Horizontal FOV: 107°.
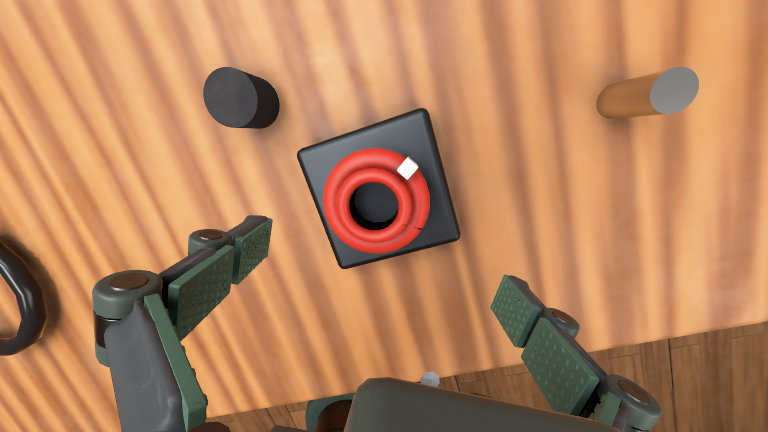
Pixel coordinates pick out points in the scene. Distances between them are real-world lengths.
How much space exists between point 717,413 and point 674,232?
1886mm

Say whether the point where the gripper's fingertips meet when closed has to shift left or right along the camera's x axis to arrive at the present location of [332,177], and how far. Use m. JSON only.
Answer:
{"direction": "left", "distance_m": 0.047}

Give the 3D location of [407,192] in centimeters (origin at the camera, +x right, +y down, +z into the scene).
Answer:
(2.0, -2.0, 24.2)

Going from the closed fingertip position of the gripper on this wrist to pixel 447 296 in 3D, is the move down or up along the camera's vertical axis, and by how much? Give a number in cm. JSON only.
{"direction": "down", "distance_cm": 6.8}

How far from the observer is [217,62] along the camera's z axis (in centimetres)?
29.7

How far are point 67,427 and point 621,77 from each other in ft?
3.026

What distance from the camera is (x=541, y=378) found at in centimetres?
12.3

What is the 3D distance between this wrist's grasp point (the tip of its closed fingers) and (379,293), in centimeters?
19.5

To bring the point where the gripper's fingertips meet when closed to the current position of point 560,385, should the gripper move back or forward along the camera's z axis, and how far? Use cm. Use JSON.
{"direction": "back", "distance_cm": 5.7}

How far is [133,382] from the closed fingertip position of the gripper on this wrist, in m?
0.120

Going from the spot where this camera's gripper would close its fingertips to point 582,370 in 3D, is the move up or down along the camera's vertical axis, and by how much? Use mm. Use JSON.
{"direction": "down", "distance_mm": 27}

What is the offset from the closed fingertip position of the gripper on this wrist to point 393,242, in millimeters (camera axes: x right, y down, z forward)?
(7, -5, 94)

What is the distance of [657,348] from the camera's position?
50.74 inches

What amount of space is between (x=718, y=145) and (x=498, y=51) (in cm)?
22.9

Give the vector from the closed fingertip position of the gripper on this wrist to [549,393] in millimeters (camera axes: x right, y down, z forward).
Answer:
(66, 43, -54)

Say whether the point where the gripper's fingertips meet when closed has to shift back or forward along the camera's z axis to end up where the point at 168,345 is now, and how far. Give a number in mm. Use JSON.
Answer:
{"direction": "back", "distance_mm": 99}

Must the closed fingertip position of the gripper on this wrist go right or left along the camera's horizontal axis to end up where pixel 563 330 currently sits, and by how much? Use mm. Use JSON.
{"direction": "right", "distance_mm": 79}

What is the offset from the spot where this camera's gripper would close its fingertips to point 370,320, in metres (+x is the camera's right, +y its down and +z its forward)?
(-0.019, 0.104, 0.195)

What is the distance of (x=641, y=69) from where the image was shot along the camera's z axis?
263mm

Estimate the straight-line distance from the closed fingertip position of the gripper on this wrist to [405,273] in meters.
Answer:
0.179
